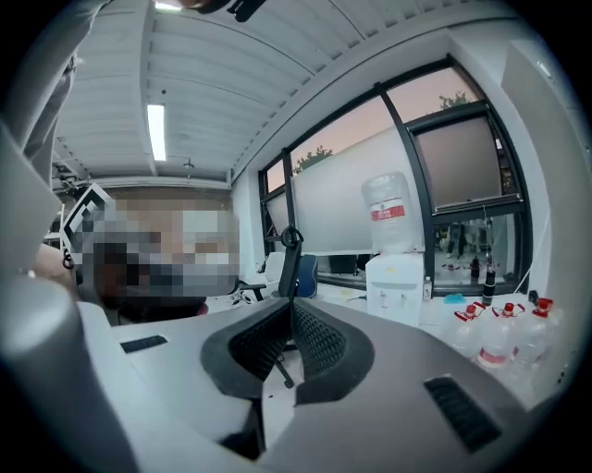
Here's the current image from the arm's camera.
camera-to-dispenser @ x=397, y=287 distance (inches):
23.6
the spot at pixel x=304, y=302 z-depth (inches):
3.9
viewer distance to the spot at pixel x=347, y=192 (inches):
59.1
